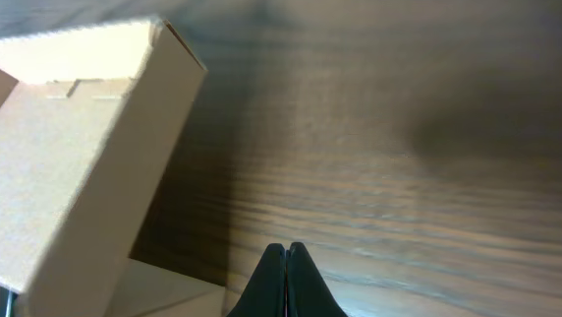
The depth at point [478, 56] is 17.6cm.
The straight-line distance between point [303, 235] and point [188, 126] is 12.8cm.
In camera coordinates, point [334, 69] has a depth of 21.2cm.
In the comparison between point [188, 126] and point [303, 235], the closer to the camera is point [303, 235].
From the lens, point [366, 231] is about 18.8cm away.
Subtracting the depth of point [508, 200] from that of point [306, 139] gives 5.2cm.
Point [366, 231] lies at a distance from point [478, 56] of about 11.9cm.
